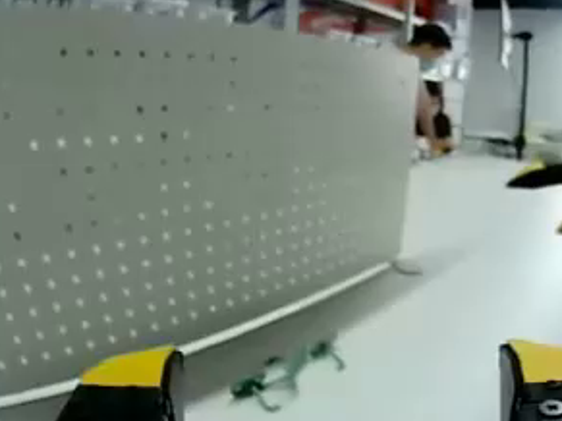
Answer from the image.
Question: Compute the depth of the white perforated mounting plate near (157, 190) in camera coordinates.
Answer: 396 millimetres.

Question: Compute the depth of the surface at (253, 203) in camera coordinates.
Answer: 481 millimetres.

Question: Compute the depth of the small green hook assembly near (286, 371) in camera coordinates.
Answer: 443 millimetres.

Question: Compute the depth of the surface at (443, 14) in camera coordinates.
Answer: 4486 millimetres.

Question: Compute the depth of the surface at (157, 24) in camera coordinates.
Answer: 344 millimetres.

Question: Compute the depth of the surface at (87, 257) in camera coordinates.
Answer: 363 millimetres.

